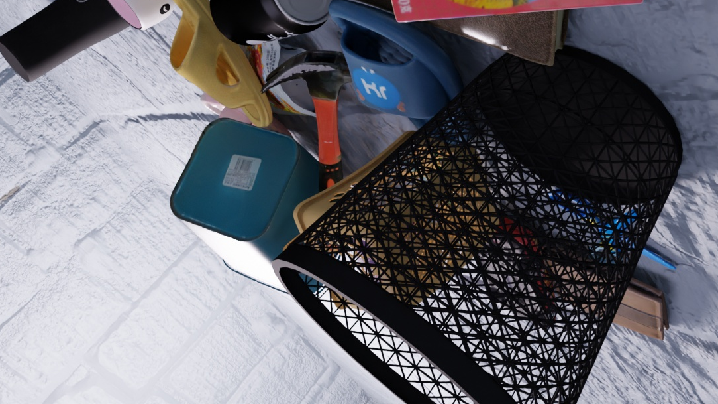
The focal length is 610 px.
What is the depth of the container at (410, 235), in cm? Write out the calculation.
Edges: (355, 270), (476, 150)
True size parallel to the image plane: about 17.8 cm
Size in the image = sqrt((476 - 355)^2 + (270 - 150)^2) = 170 px
Distance from the camera = focal length * true size / size in the image = 610 * 17.8 / 170 = 63.9 cm
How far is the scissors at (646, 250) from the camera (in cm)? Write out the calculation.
Edges: (557, 195), (674, 270)
True size parallel to the image plane: about 12.8 cm
Size in the image = sqrt((674 - 557)^2 + (270 - 195)^2) = 139 px
Distance from the camera = focal length * true size / size in the image = 610 * 12.8 / 139 = 56.2 cm
